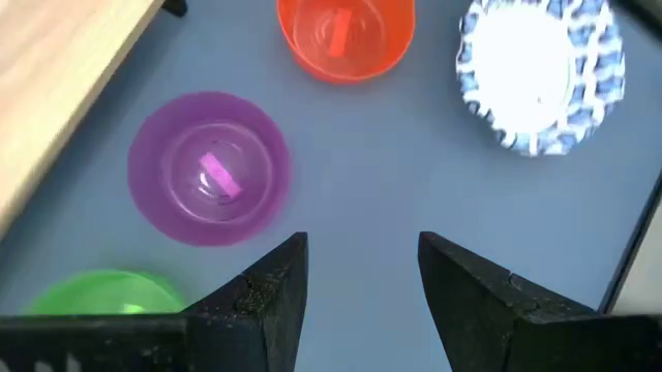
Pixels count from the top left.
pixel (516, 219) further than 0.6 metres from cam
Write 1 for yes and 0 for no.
0
